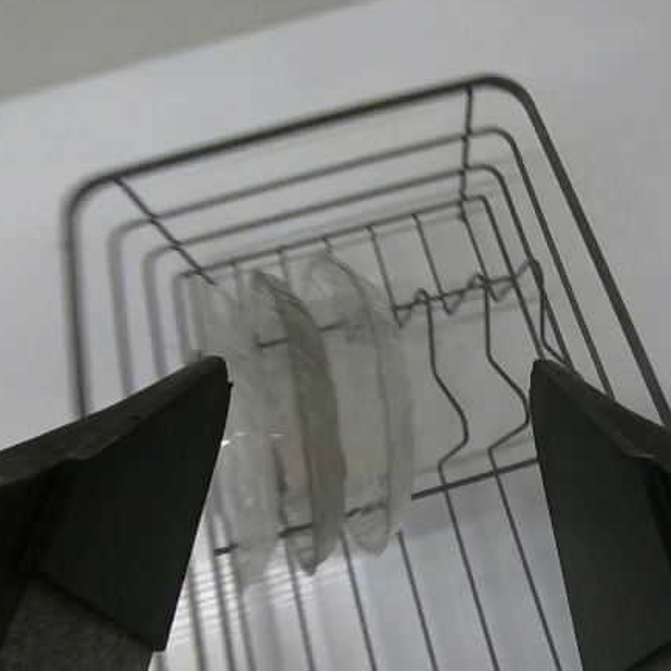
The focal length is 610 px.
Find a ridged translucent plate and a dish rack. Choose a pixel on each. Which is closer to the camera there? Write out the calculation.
Ridged translucent plate: pixel (299, 384), depth ≈ 24.0 cm
Dish rack: pixel (436, 187), depth ≈ 42.6 cm
Depths: 24.0 < 42.6
Closer to the camera: ridged translucent plate
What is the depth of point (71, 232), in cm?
30.5
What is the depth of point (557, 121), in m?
0.441
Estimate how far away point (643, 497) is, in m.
0.080
